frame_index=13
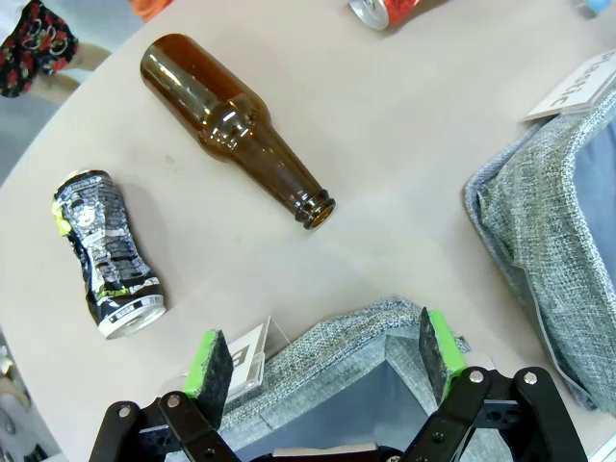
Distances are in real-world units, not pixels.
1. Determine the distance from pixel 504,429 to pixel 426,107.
223 millimeters
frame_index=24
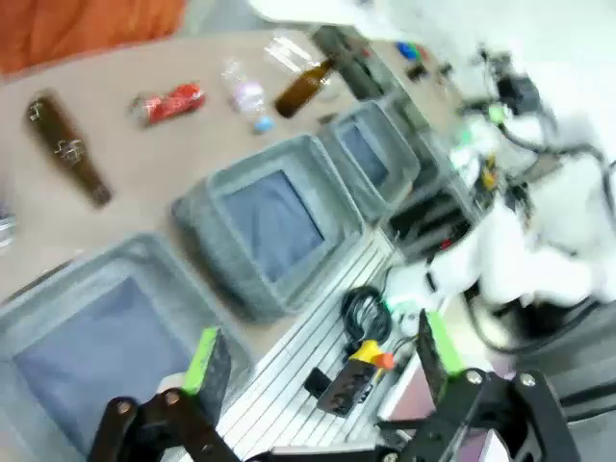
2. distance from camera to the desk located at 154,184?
484 millimeters
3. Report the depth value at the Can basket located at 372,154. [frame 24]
924 millimeters
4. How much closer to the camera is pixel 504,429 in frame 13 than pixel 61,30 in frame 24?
348 millimeters
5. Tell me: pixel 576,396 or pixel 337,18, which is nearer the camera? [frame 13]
pixel 576,396
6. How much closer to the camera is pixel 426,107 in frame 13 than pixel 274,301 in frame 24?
202 millimeters
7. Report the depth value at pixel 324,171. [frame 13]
248 millimeters
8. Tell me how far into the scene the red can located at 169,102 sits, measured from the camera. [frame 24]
499 millimeters
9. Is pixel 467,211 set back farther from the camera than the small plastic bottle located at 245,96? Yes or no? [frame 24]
yes
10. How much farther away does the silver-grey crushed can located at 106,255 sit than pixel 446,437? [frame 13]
159 millimeters
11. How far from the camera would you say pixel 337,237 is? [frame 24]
666 millimeters
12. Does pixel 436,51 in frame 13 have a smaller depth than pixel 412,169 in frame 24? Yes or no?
yes
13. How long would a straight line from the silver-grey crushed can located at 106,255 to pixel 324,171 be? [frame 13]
172 millimeters
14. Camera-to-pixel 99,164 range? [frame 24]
432 millimeters
